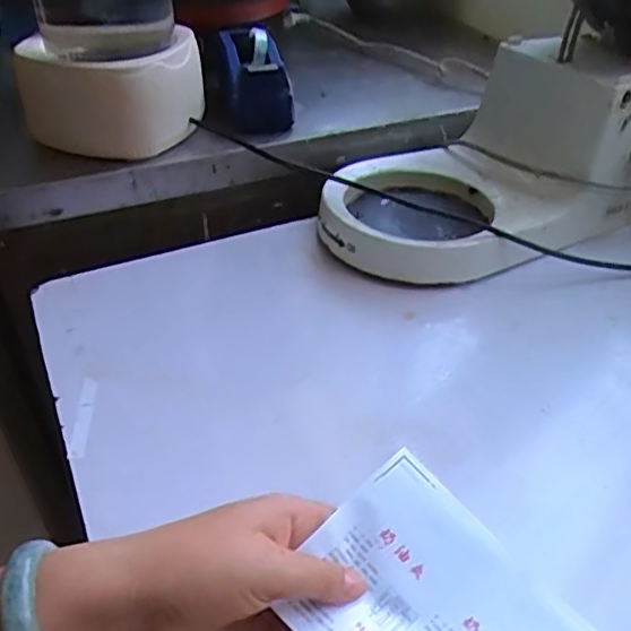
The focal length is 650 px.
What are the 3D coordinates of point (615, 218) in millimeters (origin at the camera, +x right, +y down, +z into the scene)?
(311, -100, 671)

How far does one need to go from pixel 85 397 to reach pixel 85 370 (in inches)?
1.04

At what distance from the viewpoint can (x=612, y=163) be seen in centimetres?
62.2

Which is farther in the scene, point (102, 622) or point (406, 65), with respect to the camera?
point (406, 65)

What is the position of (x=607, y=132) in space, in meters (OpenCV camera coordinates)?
(0.270, -0.169, 0.599)

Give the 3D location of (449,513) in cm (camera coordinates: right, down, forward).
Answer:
(7.6, 11.3, 36.8)

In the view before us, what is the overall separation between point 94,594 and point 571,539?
0.277 metres

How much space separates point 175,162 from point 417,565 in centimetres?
45.4

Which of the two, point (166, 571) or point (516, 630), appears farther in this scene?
point (516, 630)

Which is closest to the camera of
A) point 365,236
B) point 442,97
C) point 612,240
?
point 365,236

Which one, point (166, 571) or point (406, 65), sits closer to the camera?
point (166, 571)

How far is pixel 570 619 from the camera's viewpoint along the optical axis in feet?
1.130

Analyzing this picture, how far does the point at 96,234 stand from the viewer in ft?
2.163

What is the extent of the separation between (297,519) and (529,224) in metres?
0.395

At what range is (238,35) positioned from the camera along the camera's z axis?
30.32 inches

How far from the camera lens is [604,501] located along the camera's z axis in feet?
1.381

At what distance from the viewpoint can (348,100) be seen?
0.809m

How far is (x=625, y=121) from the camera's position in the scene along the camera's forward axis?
0.604 m

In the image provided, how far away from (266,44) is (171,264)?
0.285m

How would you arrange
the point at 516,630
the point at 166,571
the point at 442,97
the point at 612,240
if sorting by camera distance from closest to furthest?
the point at 166,571, the point at 516,630, the point at 612,240, the point at 442,97

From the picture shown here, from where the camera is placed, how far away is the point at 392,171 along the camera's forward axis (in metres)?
0.713

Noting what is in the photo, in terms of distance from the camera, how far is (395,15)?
1.055m

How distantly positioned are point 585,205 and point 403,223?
17.7cm
